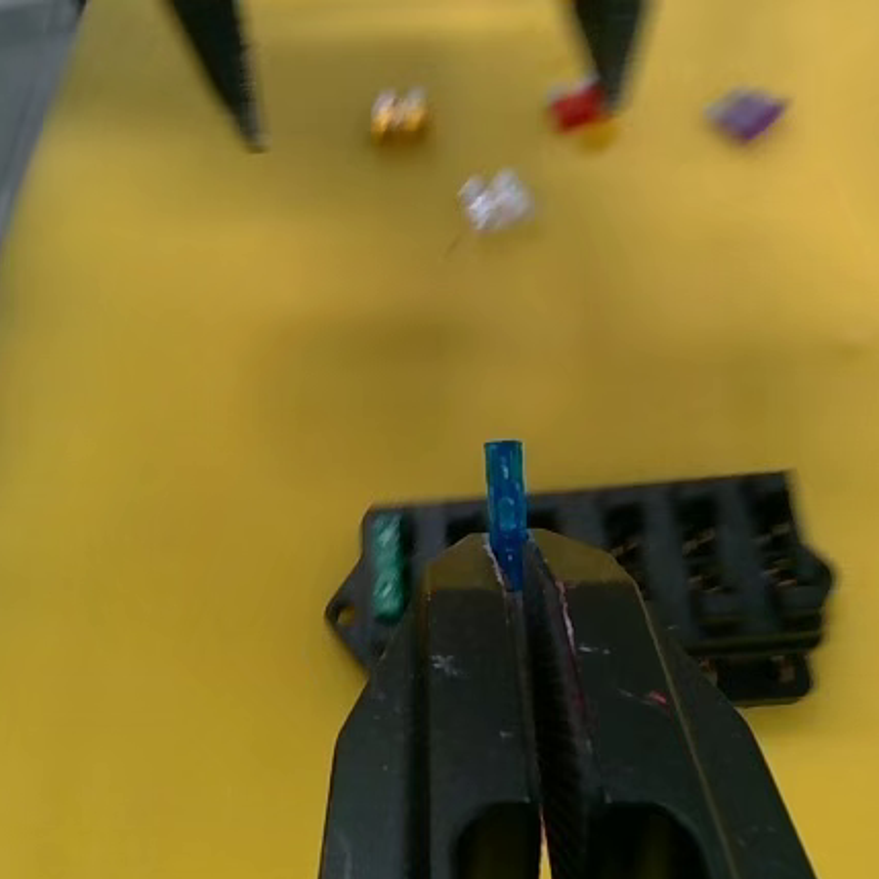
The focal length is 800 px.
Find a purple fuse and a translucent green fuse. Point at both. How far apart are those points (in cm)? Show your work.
Purple fuse: pixel (744, 113), depth: about 24.8 cm
Translucent green fuse: pixel (384, 531), depth: about 17.6 cm
Gap in the image plane: about 16.8 cm
Depth gap = 24.8 - 17.6 = 7.2 cm
Total distance = sqrt(gap in the image plane^2 + depth gap^2) = sqrt(16.8^2 + 7.2^2) = 18.3 cm
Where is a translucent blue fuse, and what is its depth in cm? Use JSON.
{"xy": [507, 500], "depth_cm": 9.4}
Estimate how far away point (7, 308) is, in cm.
23.8
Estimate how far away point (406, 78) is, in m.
0.269
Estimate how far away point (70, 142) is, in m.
0.271
